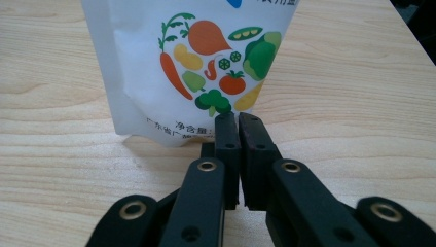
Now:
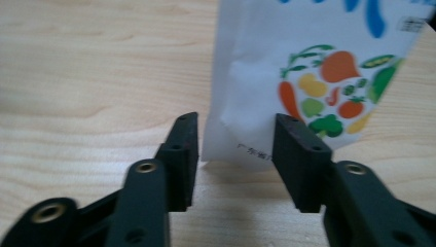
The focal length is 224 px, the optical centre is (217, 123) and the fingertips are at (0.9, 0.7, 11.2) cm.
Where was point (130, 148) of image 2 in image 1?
[54, 122]
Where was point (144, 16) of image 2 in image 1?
out of view
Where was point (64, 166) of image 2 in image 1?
out of view
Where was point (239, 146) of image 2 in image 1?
[147, 120]
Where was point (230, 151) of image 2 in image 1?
[142, 126]
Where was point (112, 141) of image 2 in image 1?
[39, 116]
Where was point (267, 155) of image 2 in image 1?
[172, 131]
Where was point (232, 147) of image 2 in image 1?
[143, 121]
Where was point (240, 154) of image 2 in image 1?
[150, 129]
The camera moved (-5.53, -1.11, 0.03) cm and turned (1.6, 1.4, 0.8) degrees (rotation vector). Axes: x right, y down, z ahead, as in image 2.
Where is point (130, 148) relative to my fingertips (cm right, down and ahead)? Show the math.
Same point in image 1: (54, 122)
Lens distortion: small
Corrected for the turn = (54, 122) rotated by (-1.6, -1.4, -0.8) degrees = (45, 131)
Shift in x = 45 - 130 = -85 px
Pixels from centre = 45 - 217 = -172 px
Depth = (focal length * move right - pixels from centre * move ahead) / shift = (224 * (-5.53) - (-172) * 0.03) / (-85) = (-1238.72 - (-5.16)) / (-85) = -1233.56 / (-85) = 14.5 cm
Right of the camera = (x - centre x) * depth / focal length = (130 - 217) * 14.5 / 224 = -5.6 cm
Down from the camera = (y - centre y) * depth / focal length = (148 - 123) * 14.5 / 224 = 1.6 cm
From the fingertips = (right, down, depth) - fingertips = (-5.6, 1.6, 14.5) - (0.9, 0.7, 11.2) = (-6.5, 0.9, 3.3) cm
Would the fingertips close on that exact spot? no
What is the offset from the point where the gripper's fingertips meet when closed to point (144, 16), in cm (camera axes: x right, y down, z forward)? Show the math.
Same point in image 1: out of view, so can't triangulate
Depth: about 25.1 cm
Right of the camera = (x - centre x) * depth / focal length = (144 - 217) * 25.1 / 224 = -8.2 cm
Down from the camera = (y - centre y) * depth / focal length = (16 - 123) * 25.1 / 224 = -12.0 cm
From the fingertips = (right, down, depth) - fingertips = (-8.2, -12.0, 25.1) - (0.9, 0.7, 11.2) = (-9.1, -12.7, 13.9) cm
Would the fingertips close on that exact spot? no
